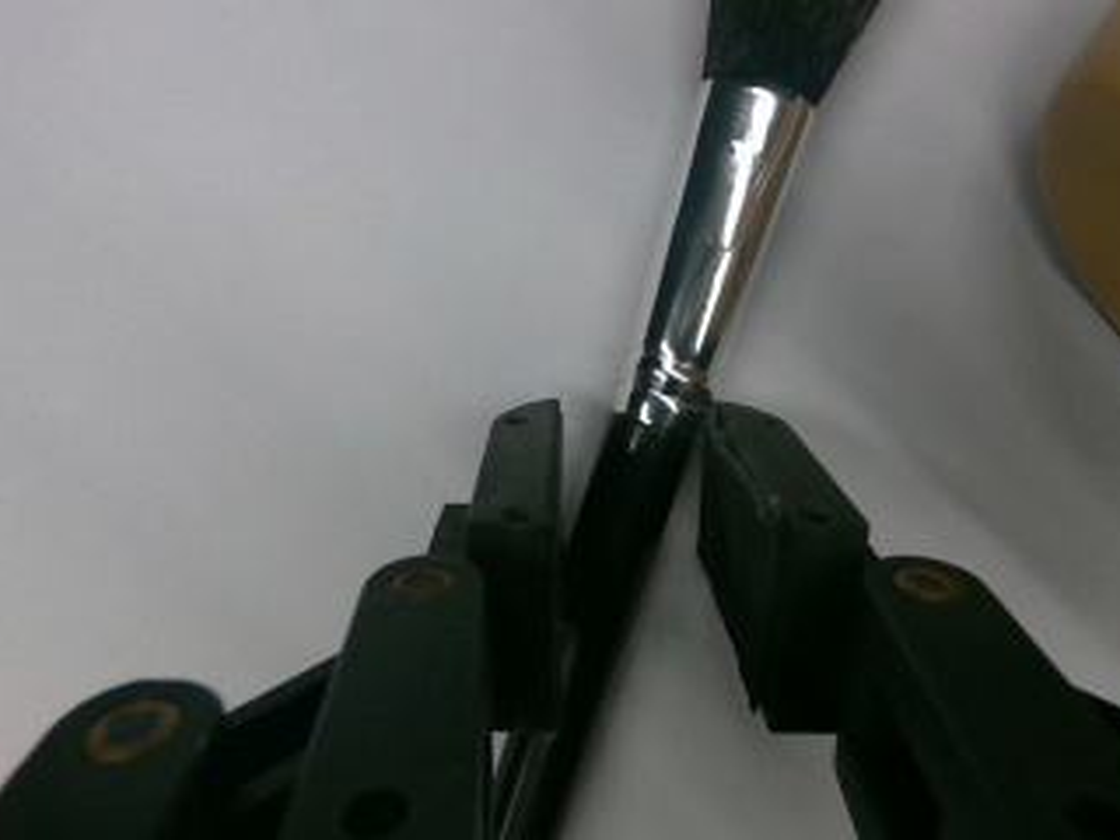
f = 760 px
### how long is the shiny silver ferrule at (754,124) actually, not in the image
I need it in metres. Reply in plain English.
Based on the photo, the length of the shiny silver ferrule at (754,124) is estimated at 0.039 m.

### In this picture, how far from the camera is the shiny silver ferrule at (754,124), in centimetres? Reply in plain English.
The range from the camera to the shiny silver ferrule at (754,124) is 8.5 cm.

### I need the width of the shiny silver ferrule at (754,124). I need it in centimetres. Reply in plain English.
From the image, the width of the shiny silver ferrule at (754,124) is estimated at 1.0 cm.

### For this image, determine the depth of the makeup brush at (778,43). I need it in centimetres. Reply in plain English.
The distance from the camera to the makeup brush at (778,43) is 8.4 cm.

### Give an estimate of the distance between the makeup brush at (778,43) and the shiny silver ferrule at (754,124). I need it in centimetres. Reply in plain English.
The estimated distance from the shiny silver ferrule at (754,124) to the makeup brush at (778,43) is 0.9 cm.

